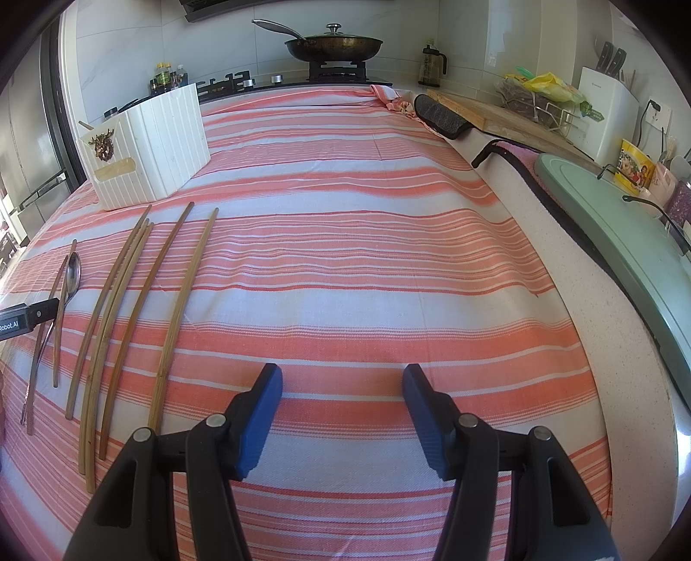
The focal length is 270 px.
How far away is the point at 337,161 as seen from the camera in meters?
0.269

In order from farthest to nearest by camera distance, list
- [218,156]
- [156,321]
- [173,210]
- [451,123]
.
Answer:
[218,156] > [451,123] > [173,210] > [156,321]

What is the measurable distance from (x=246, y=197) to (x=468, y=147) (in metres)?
0.259

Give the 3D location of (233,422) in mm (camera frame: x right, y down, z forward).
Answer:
(-34, 40, 73)

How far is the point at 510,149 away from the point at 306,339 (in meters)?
0.238

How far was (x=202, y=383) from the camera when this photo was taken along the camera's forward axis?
117 mm

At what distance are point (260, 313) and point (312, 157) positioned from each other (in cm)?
21.8

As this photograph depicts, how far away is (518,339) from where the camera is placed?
123 millimetres

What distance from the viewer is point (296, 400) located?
4.48 inches

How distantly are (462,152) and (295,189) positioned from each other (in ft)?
0.717

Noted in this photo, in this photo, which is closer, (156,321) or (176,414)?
(176,414)

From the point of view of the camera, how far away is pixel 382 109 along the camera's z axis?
468mm

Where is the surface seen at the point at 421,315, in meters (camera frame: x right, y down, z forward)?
(0.044, 0.009, 0.141)

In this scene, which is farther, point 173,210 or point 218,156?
point 218,156

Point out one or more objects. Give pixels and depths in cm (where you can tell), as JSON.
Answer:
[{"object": "green lid", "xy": [626, 225]}, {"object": "frying pan", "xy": [335, 43]}, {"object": "pink-and-white striped cloth", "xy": [367, 259], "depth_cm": 16.9}]

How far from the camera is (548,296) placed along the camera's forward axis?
0.138 m

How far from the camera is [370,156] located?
0.276 metres

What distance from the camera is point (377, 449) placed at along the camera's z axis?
0.323ft
